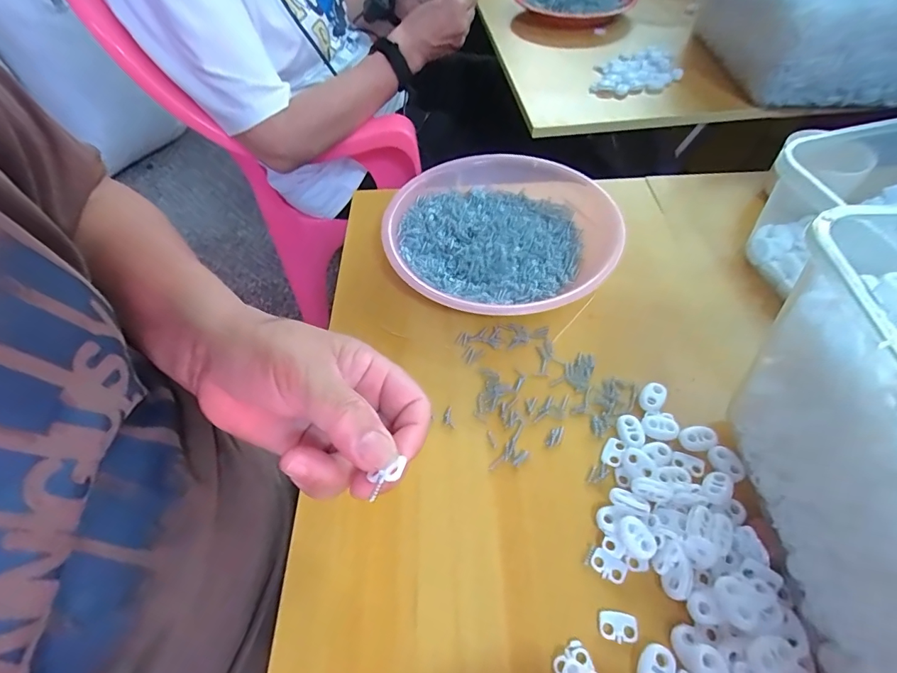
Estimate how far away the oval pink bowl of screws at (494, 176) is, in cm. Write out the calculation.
Edge pixels: (381, 234), (625, 234)
True size ~ 20.8 cm
Size in pixels = 625 - 381 = 244 px
Focal length ~ 440 px
Distance from the camera = focal length * true size / size in pixels = 440 * 20.8 / 244 = 37.5 cm
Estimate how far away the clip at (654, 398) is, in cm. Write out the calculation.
Edge pixels: (653, 382), (653, 414)
True size ~ 2.1 cm
Size in pixels = 414 - 382 = 32 px
Distance from the camera = focal length * true size / size in pixels = 440 * 2.1 / 32 = 28.9 cm
